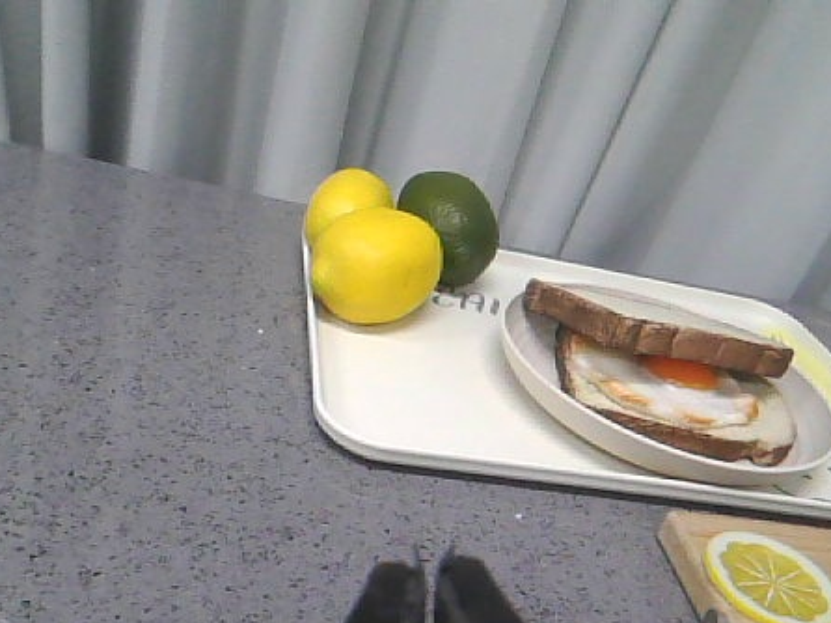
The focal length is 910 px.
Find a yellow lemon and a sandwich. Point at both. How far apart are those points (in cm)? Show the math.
Yellow lemon: at (377, 260), depth ~ 49.7 cm
Sandwich: at (682, 377), depth ~ 50.8 cm
Gap across the image ~ 18.1 cm
Depth gap = 50.8 - 49.7 = 1.1 cm
Straight-line distance = sqrt(gap across the image**2 + depth gap**2) = sqrt(18.1**2 + 1.1**2) = 18.1 cm
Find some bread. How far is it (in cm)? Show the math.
Location: (625, 321)
Edges: (525, 297), (789, 363)
Size in pixels = sqrt((789 - 525)**2 + (363 - 297)**2) = 272 px
Physical size ~ 15.3 cm
Distance = focal length * physical size / size in pixels = 910 * 15.3 / 272 = 51.2 cm
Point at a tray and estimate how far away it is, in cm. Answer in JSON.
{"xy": [418, 390], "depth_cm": 48.6}
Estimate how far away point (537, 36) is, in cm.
62.0
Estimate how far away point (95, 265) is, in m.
0.515
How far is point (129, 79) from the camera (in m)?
0.637
